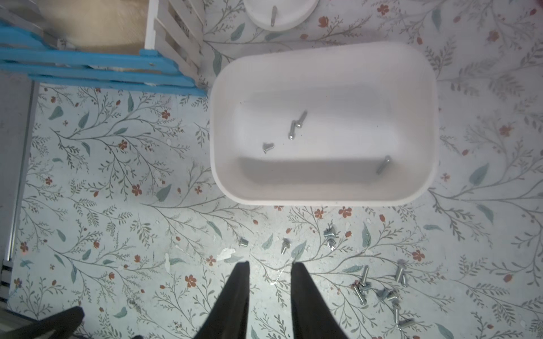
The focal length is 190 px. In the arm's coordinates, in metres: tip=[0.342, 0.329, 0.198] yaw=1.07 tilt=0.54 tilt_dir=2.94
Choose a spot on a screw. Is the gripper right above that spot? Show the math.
Screw: pixel (387, 160)
Where the gripper would land: (292, 209)
Error right in the image ≈ 0.129 m
Error up in the image ≈ 0.066 m
Image right, in the arm's axes = (cos(yaw), sin(yaw)) = (cos(1.07), sin(1.07)) = (0.480, 0.877)
Image up, in the arm's axes = (-sin(yaw), cos(yaw)) = (-0.877, 0.480)
Move = error right * image right + error up * image up = 0.129 * (0.480, 0.877) + 0.066 * (-0.877, 0.480) = (0.004, 0.145) m
New position = tip + move = (0.342, 0.329) + (0.004, 0.145) = (0.346, 0.474) m
Length of the move = sqrt(0.004^2 + 0.145^2) = 0.145 m
Lined up (within 0.02 m)? 0.145 >= 0.02, so no
